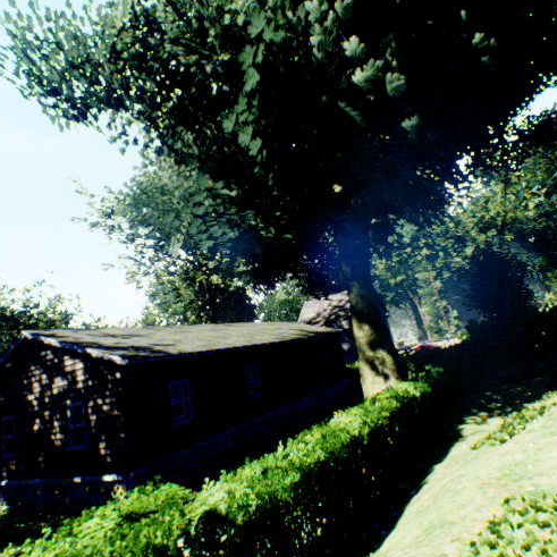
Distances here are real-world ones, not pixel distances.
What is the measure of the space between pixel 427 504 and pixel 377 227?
78.0ft

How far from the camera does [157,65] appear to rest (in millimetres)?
10172

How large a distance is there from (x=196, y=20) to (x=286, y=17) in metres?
4.31

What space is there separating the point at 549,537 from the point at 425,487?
4.75m

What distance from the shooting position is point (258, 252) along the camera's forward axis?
17548 millimetres

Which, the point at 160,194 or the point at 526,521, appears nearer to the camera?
the point at 526,521

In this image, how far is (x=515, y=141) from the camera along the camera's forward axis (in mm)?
22245

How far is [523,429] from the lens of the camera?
696 centimetres

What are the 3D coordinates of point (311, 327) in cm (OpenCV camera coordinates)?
(268, 384, 2997)

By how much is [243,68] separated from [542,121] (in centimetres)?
2094

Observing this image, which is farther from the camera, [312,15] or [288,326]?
[288,326]

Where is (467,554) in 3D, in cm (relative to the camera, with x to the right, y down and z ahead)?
(210, 303, 426)

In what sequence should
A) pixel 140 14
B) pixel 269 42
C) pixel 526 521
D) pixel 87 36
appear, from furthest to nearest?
pixel 140 14, pixel 87 36, pixel 269 42, pixel 526 521

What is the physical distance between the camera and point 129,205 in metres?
17.9

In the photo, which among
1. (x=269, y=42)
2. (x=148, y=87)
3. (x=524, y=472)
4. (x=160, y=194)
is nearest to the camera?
(x=524, y=472)

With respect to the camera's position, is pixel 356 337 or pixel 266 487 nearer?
pixel 266 487

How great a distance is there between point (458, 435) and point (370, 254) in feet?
55.9

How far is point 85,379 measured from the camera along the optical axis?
13707mm

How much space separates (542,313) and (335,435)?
86.8ft

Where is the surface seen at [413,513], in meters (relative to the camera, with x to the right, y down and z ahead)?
(2.37, 4.08, 6.69)

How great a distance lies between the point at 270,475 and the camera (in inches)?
243

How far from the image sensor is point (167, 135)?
14.1 meters

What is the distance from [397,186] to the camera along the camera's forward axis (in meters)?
10.2
